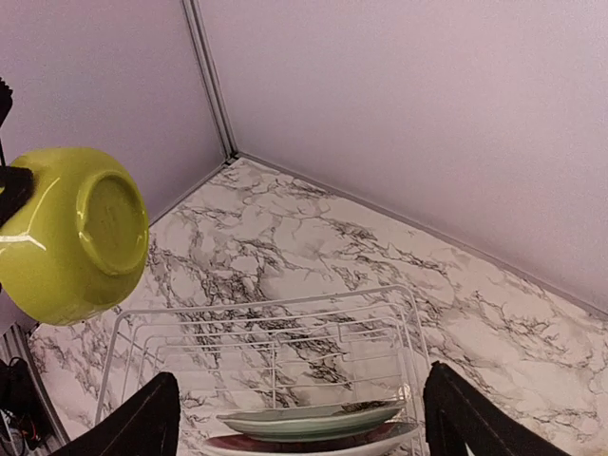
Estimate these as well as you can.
Would the gripper fingertips be able to reach the rack at (345, 347) by moving at most 0.3 m in a straight line?
no
Direction check: does moving the plate at (328, 422) to the mug at (74, 241) mean going left or right in the image?
left
Is 0.033 m forward too short, in the sense that the gripper's fingertips would stop short of the plate at (328, 422)?
yes
To land on the plate at (328, 422), should the mug at (74, 241) move up or down on screen?
down
hey, quick one: if someone slid the plate at (328, 422) over to the mug at (74, 241), would it be getting closer to the camera or farther from it?
closer
